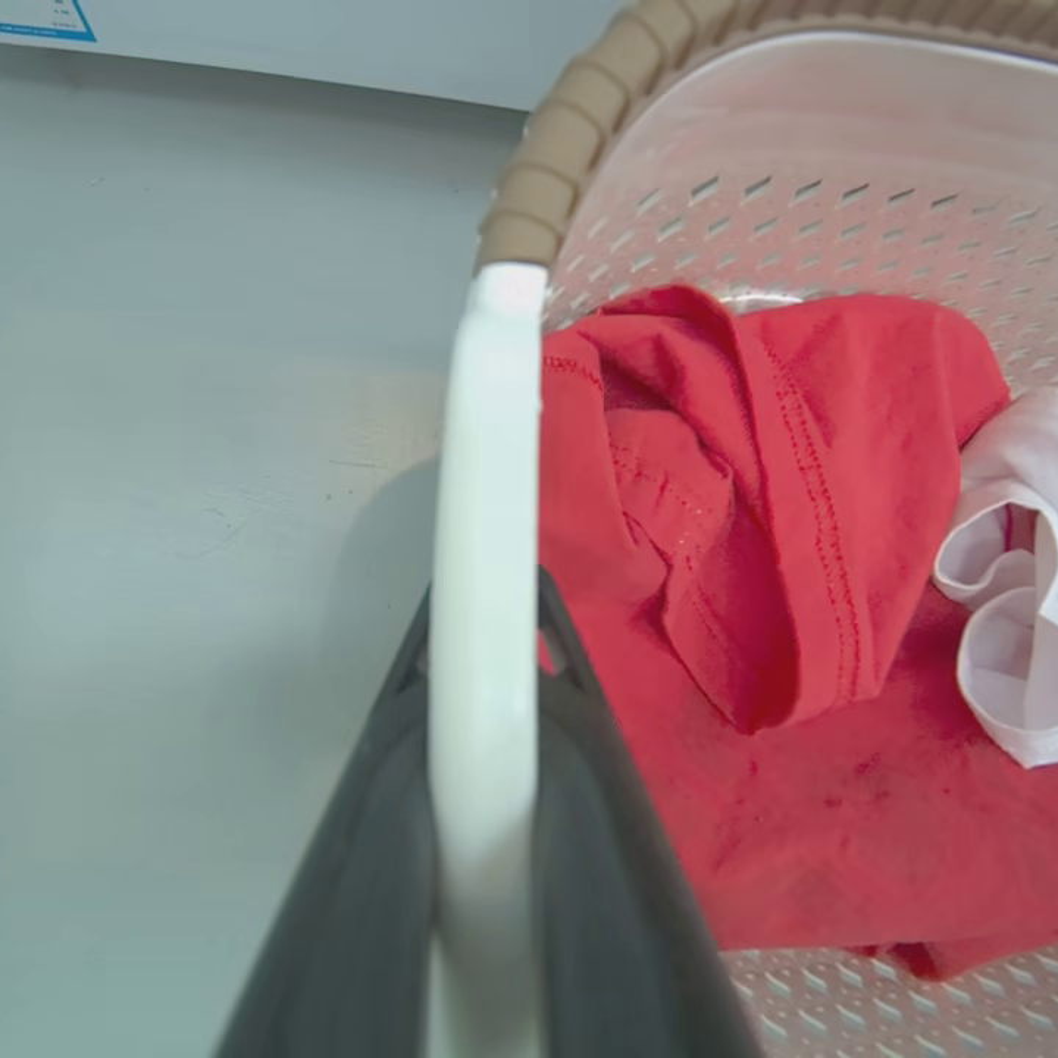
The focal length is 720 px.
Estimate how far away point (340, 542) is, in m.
0.227
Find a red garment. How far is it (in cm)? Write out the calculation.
Location: (753, 435)
Edges: (768, 312), (1056, 938)
Apparent size = √((1056 − 768)² + (938 − 312)²) = 689 px
True size ≈ 17.6 cm
Depth = focal length × true size / apparent size = 720 × 17.6 / 689 = 18.4 cm
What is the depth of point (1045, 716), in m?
0.176
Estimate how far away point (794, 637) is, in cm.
16.8
